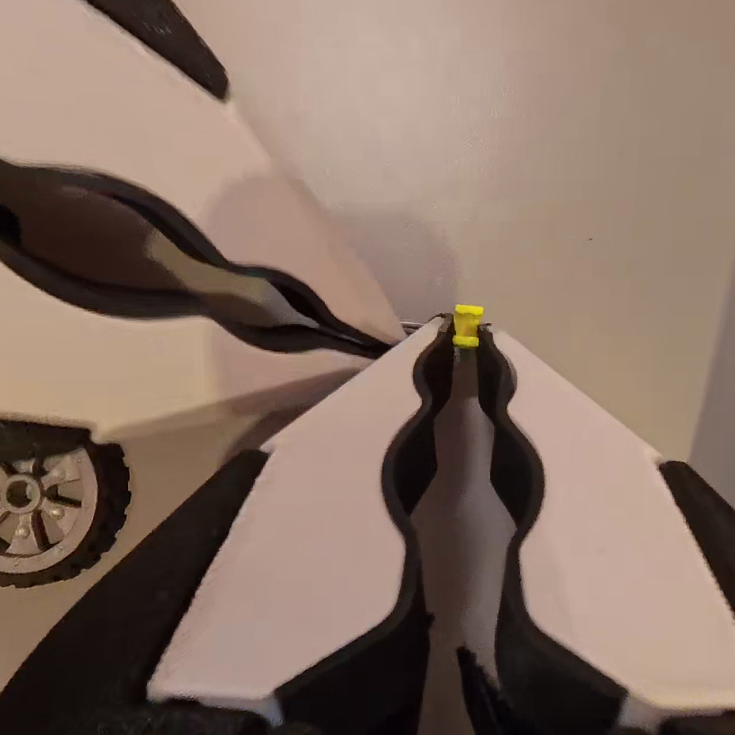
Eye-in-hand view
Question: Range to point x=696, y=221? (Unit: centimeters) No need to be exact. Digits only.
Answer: 15

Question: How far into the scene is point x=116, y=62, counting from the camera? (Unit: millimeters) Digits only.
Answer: 97

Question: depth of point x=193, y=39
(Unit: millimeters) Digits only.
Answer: 101

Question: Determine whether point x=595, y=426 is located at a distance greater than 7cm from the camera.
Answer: Yes

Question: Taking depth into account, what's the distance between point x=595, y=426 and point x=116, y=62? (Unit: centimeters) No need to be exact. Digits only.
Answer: 9

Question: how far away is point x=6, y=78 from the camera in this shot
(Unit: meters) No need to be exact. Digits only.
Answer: 0.09

